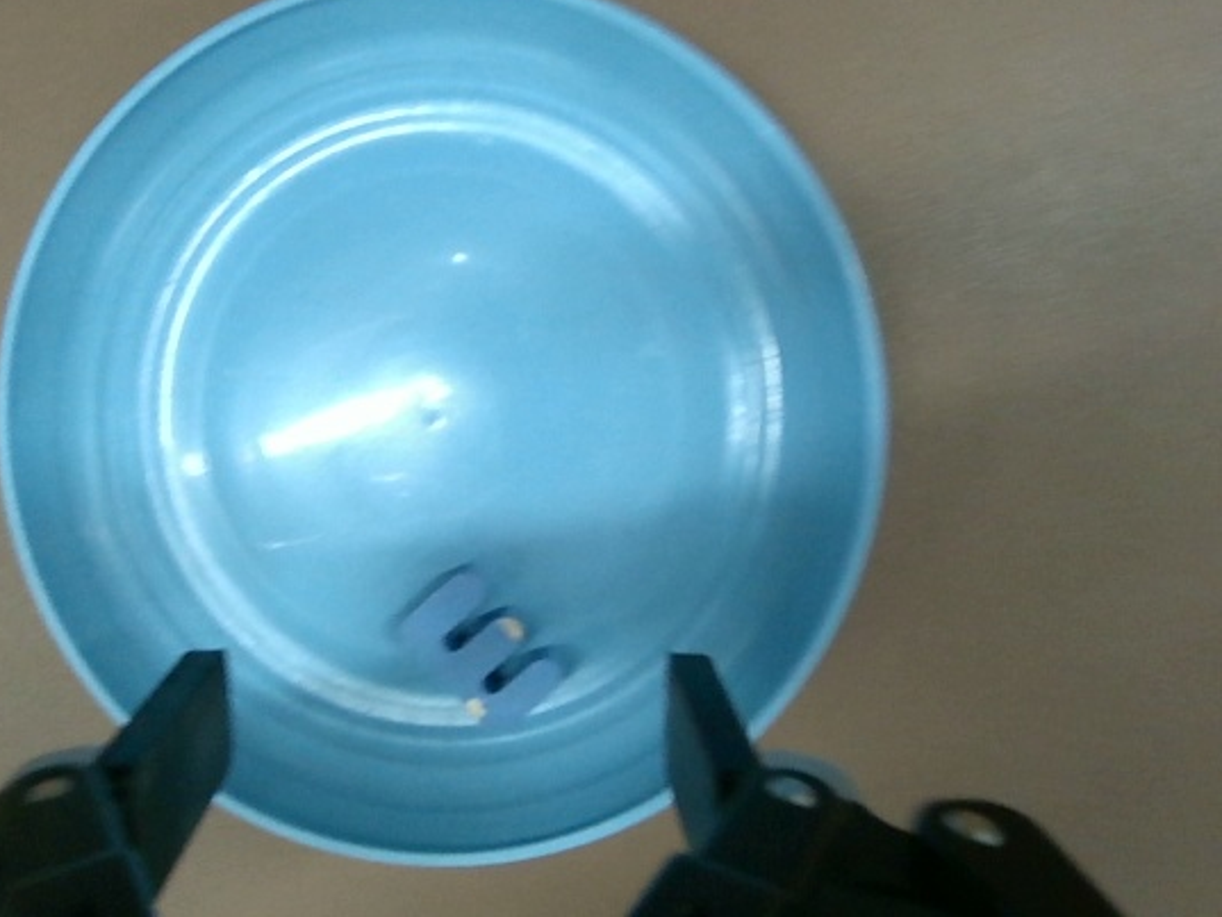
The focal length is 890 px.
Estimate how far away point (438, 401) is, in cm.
21.7
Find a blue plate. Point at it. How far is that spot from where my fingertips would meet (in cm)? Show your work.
Where the fingertips would meet: pixel (445, 714), depth: about 16.4 cm
Blue plate: pixel (435, 281), depth: about 21.6 cm
Ahead = object depth - fingertip depth = 21.6 - 16.4 = 5.2 cm
Right of the fingertips: about -0.6 cm
Down from the fingertips: about -8.7 cm
Distance = sqrt(ahead^2 + right^2 + down^2) = sqrt(5.2^2 + (-0.6)^2 + (-8.7)^2) = 10.2 cm
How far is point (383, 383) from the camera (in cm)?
21.8
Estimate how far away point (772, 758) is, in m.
0.21
